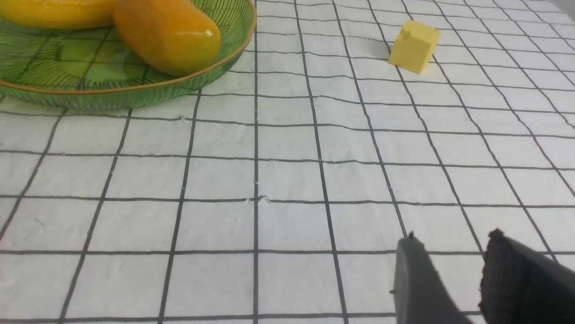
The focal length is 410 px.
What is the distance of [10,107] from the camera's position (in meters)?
0.307

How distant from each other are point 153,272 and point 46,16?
0.888 ft

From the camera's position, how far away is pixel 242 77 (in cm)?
36.4

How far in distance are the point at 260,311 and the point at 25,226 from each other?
0.145m

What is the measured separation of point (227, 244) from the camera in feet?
0.788

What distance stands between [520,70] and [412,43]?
0.127 m

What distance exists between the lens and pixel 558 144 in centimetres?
33.9

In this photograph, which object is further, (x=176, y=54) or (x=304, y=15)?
(x=304, y=15)

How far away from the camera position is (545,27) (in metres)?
0.497

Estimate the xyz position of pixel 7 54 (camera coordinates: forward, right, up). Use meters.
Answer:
(0.346, -0.245, 0.098)

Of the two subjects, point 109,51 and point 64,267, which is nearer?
point 64,267

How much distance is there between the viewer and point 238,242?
0.794ft

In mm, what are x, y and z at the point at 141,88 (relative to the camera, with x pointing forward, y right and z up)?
(290, -110, 57)

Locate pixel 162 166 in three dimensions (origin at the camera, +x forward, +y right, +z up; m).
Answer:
(0.279, -0.091, 0.002)

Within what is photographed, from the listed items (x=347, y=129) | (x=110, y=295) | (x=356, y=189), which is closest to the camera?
(x=110, y=295)

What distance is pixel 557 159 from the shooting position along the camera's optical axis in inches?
12.79

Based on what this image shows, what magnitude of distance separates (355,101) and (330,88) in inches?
1.05

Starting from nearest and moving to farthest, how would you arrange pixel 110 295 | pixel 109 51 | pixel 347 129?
pixel 110 295 → pixel 347 129 → pixel 109 51

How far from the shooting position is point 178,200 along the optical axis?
26.0 cm

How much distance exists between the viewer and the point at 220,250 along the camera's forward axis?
237mm

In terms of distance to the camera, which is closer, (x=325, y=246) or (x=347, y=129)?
(x=325, y=246)

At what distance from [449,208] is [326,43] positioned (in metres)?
0.226

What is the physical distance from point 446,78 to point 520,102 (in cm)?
6.9
